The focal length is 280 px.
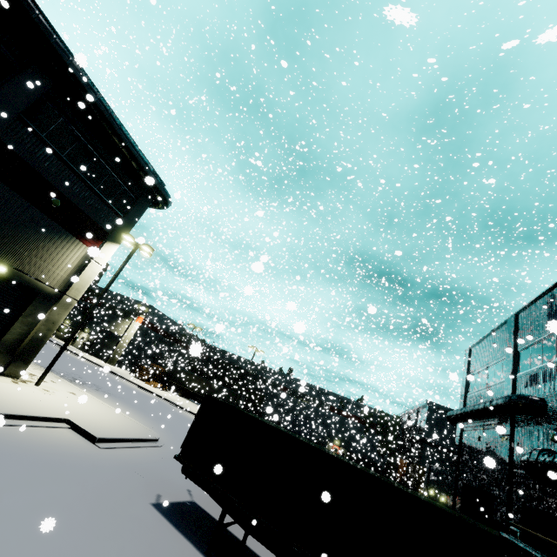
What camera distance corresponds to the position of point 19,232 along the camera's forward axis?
13836 millimetres

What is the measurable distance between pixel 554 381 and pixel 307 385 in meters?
48.0

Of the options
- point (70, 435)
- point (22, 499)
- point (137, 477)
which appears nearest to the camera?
point (22, 499)

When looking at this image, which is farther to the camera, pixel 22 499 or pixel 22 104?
pixel 22 104

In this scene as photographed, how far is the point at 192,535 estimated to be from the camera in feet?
27.4

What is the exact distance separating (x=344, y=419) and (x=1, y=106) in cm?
5900

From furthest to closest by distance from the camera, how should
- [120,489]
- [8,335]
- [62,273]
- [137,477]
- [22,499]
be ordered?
[62,273], [8,335], [137,477], [120,489], [22,499]

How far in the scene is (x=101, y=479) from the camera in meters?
9.27

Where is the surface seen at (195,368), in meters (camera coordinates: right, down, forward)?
(-15.83, 17.15, 53.03)

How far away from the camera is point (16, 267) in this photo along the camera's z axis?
14070mm

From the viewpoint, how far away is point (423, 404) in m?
53.1

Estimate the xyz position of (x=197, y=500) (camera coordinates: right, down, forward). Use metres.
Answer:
(-3.13, 8.63, 10.81)

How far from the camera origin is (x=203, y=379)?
46969mm

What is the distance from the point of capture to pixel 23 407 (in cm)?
1152

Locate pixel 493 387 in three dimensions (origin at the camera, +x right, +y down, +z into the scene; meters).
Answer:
(14.72, 7.49, 19.11)

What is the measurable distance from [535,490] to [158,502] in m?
16.1

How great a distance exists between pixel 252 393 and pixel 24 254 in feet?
136

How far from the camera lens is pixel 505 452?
603 inches

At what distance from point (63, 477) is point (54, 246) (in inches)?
472

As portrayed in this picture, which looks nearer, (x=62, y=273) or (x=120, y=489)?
(x=120, y=489)

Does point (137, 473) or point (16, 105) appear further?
point (16, 105)

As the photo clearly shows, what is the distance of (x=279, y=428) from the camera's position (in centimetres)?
920

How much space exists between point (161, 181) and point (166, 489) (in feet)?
59.0
